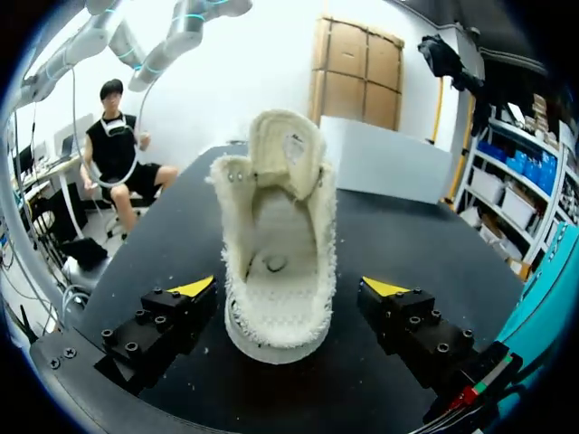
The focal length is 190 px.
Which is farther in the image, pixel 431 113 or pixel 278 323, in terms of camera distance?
pixel 431 113

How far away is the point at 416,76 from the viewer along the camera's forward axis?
1190 millimetres

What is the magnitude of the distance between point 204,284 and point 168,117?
5.845 feet

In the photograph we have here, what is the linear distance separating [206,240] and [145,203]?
186.6cm

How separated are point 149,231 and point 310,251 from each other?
0.205 metres

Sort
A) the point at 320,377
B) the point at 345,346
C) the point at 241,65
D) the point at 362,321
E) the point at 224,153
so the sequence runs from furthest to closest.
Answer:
the point at 241,65
the point at 224,153
the point at 362,321
the point at 345,346
the point at 320,377

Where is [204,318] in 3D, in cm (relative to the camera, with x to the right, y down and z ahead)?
(-4.6, 5.6, 8.4)

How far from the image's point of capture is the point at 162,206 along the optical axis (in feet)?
0.849

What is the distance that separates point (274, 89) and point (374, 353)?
1604 millimetres

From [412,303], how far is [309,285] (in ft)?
0.332

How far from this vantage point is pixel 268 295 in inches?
5.58

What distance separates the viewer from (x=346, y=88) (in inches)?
47.78

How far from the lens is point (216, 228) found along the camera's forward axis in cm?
22.9

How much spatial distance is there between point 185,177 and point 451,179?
231.7cm

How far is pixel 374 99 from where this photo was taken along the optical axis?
126.9cm

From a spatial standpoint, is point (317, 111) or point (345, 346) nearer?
point (345, 346)

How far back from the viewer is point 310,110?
1342 mm

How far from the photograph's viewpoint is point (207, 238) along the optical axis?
0.211 metres

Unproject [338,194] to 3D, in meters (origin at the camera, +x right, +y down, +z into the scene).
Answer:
(0.094, -0.038, 0.358)

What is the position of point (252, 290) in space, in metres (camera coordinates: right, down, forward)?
(-0.030, 0.061, 0.145)

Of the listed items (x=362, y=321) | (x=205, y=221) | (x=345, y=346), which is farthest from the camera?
(x=205, y=221)

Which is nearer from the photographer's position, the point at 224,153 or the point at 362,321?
the point at 362,321

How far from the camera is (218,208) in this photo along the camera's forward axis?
10.74 inches
